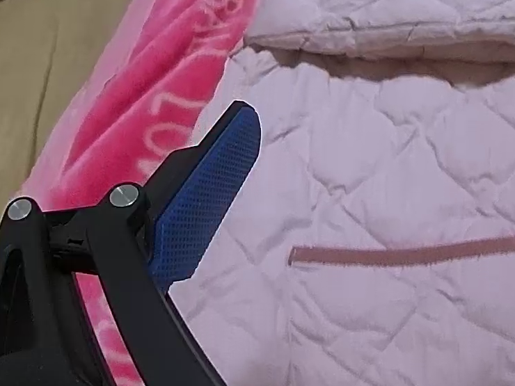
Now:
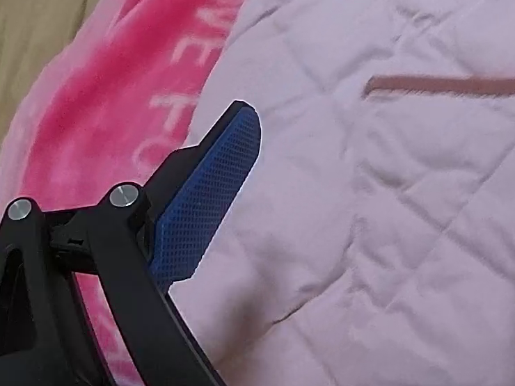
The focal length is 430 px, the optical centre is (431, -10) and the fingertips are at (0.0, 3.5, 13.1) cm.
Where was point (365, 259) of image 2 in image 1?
out of view
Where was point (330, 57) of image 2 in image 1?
[256, 229]
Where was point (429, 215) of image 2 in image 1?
[347, 366]
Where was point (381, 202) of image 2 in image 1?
[309, 353]
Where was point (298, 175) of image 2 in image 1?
[240, 333]
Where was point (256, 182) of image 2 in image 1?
[207, 337]
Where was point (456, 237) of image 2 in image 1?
[371, 382]
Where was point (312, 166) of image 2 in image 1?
[250, 327]
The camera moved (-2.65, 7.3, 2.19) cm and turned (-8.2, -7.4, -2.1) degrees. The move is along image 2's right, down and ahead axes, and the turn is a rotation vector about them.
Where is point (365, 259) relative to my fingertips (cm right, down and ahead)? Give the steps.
Same point in image 1: out of view, so can't triangulate
Estimated depth: about 14.8 cm
Right of the camera: about -2.6 cm
Down from the camera: about 10.9 cm
From the fingertips = (right, down, depth) - fingertips = (-2.6, 10.9, 14.8) - (0.0, 3.5, 13.1) = (-2.6, 7.4, 1.7) cm
If I closed now, would that point be between the fingertips? no
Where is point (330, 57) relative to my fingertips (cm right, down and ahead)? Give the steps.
Same point in image 1: (256, 229)
Lens distortion: too large to triangulate
Estimated depth: about 22.2 cm
Right of the camera: about -5.4 cm
Down from the camera: about 3.6 cm
From the fingertips = (right, down, depth) - fingertips = (-5.4, 3.6, 22.2) - (0.0, 3.5, 13.1) = (-5.4, 0.1, 9.1) cm
If I closed now, would that point be between the fingertips? no
